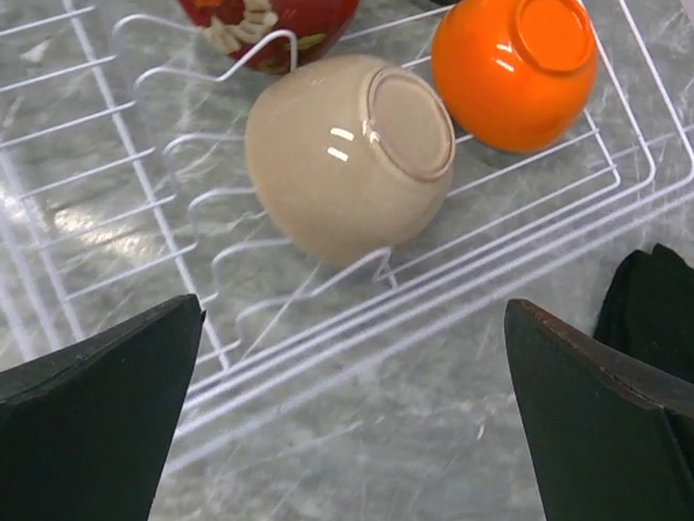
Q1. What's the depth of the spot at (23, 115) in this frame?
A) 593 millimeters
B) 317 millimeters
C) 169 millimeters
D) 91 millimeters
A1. B

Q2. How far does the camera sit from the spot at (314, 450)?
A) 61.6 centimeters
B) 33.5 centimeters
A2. B

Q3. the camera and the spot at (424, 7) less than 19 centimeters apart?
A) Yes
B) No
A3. B

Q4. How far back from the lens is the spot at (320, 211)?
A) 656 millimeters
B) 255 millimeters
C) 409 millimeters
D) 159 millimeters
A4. B

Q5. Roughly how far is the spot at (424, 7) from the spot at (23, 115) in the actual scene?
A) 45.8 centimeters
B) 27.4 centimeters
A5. B

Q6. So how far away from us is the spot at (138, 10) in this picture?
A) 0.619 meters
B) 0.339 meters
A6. B

